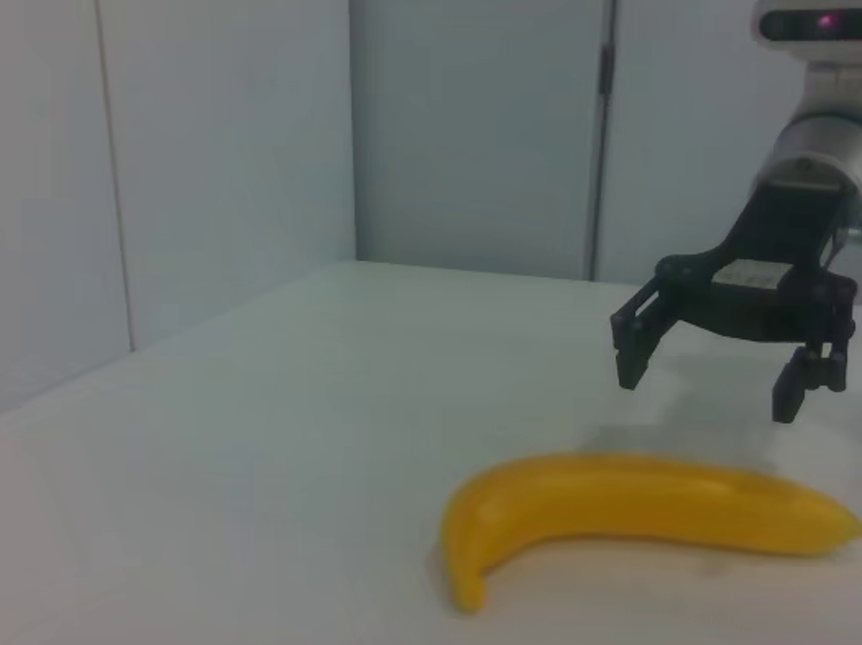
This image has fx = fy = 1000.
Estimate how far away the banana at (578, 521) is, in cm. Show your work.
Physical size ≈ 16.4 cm
Endpoints: (442, 544), (799, 485)
Apparent size = sqrt((799 - 442)^2 + (544 - 485)^2) = 362 px
Depth = focal length * physical size / apparent size = 1000 * 16.4 / 362 = 45.3 cm
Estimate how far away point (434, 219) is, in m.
1.027
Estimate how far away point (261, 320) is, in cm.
81.5
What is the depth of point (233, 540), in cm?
46.7
